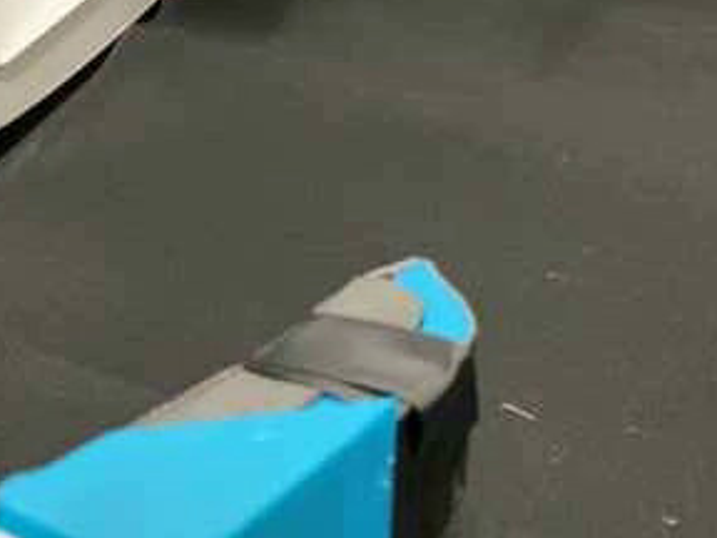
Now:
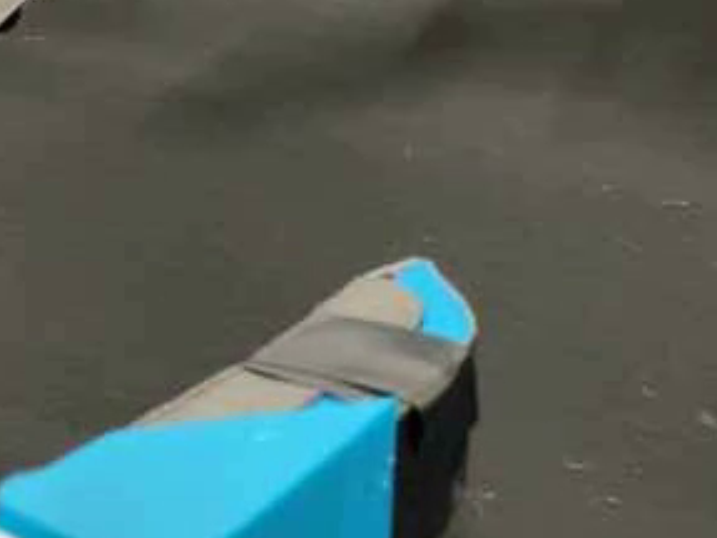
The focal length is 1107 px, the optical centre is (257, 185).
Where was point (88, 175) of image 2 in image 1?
[230, 167]
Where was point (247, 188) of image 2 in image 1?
[388, 187]
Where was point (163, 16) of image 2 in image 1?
[301, 11]
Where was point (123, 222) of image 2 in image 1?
[265, 216]
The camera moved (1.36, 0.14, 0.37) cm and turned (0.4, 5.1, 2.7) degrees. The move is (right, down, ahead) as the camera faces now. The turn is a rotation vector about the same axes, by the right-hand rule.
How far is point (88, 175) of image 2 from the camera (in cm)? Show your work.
Same point in image 1: (230, 167)
Lens distortion: small
With the camera's turn undone = (230, 167) rotated by (-0.4, -5.1, -2.7) degrees = (130, 178)
Parallax in x = 130 - 88 = 42 px
Pixels from centre = 130 - 257 = -127 px
Depth = (focal length × move right - pixels from centre × move ahead) / parallax = (1107 × 1.36 - (-127) × 0.37) / 42 = (1505.52 - (-46.99)) / 42 = 1552.51 / 42 = 37.0 cm
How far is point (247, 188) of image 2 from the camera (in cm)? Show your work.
Same point in image 1: (388, 187)
Lens distortion: small
With the camera's turn undone = (388, 187) rotated by (-0.4, -5.1, -2.7) degrees = (289, 191)
Parallax in x = 289 - 247 = 42 px
Pixels from centre = 289 - 257 = 32 px
Depth = (focal length × move right - pixels from centre × move ahead) / parallax = (1107 × 1.36 - 32 × 0.37) / 42 = (1505.52 - 11.84) / 42 = 1493.68 / 42 = 35.6 cm
